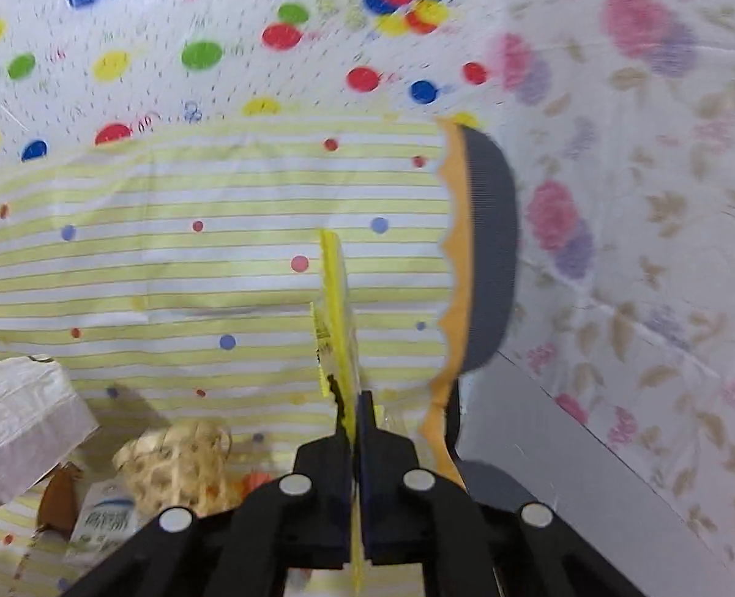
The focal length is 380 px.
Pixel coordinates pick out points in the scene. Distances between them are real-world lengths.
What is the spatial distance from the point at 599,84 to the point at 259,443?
0.62 metres

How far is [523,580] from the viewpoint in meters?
0.05

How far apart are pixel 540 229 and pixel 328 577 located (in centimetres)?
54.3

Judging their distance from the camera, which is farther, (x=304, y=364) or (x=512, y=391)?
(x=512, y=391)

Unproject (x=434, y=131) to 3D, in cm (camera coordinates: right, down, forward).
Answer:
(6.7, -16.5, 34.3)

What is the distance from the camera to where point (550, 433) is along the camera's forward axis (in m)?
0.55

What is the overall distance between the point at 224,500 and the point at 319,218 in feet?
0.79

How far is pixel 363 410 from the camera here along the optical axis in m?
0.11

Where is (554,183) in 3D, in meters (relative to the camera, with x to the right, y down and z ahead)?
(0.281, -0.175, 0.499)

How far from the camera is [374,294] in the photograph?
13.31 inches

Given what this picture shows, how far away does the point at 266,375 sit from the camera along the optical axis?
13.46 inches

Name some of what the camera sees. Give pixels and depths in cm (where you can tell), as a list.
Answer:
- yellow wrapper (333, 297)
- woven basket (178, 468): 20.3 cm
- brown scrap (59, 496): 25.1 cm
- small milk carton (103, 524): 22.3 cm

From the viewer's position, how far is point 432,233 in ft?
1.11

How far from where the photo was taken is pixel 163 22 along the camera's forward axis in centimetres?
33.5

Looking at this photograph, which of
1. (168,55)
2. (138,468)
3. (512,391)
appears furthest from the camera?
(512,391)

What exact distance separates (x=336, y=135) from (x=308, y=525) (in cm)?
33.2

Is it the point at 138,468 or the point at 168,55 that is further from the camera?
the point at 168,55

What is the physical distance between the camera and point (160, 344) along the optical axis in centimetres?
30.6
